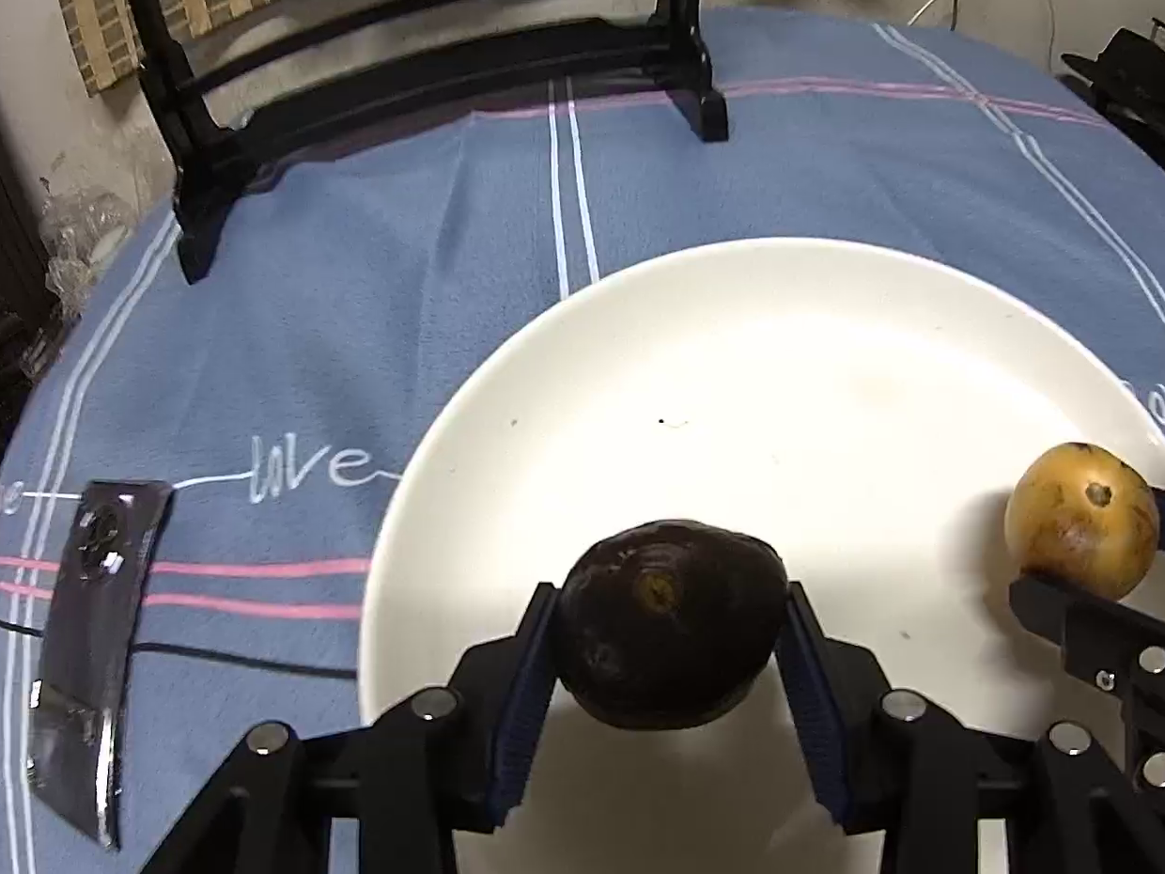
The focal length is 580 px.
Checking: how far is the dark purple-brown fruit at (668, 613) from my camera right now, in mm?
From where the picture was taken, the dark purple-brown fruit at (668, 613) is about 103 millimeters away.
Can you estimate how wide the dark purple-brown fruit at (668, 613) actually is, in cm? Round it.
The real width of the dark purple-brown fruit at (668, 613) is roughly 4 centimeters.
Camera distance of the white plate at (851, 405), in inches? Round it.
Along the camera's viewing axis, the white plate at (851, 405) is 7 inches out.
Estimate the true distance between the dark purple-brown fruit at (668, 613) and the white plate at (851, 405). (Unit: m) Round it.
The distance separating the dark purple-brown fruit at (668, 613) and the white plate at (851, 405) is roughly 0.11 meters.
